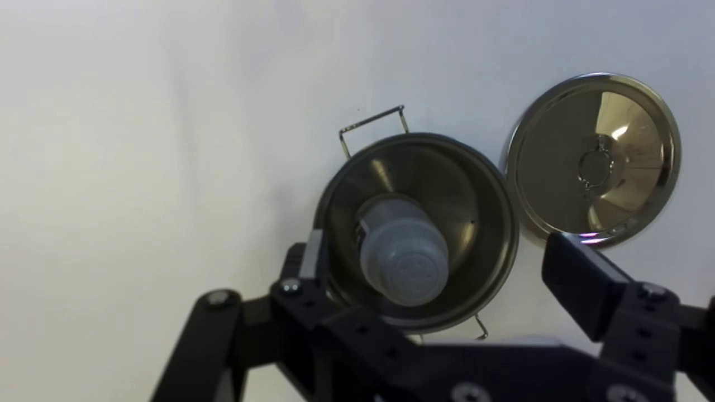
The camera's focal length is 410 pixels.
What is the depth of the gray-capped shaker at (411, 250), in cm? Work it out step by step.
Actual size ~ 3.6 cm
Opposite edges: (359, 252), (448, 250)
Size in the image = sqrt((448 - 359)**2 + (252 - 250)**2) = 89 px
Depth = focal length * actual size / size in the image = 410 * 3.6 / 89 = 16.6 cm
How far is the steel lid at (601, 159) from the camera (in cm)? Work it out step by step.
Actual size ~ 9.9 cm
Opposite edges: (508, 143), (679, 173)
Size in the image = sqrt((679 - 508)**2 + (173 - 143)**2) = 174 px
Depth = focal length * actual size / size in the image = 410 * 9.9 / 174 = 23.3 cm
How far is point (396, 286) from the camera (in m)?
0.161
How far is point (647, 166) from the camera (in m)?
0.228
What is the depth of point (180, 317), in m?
0.240
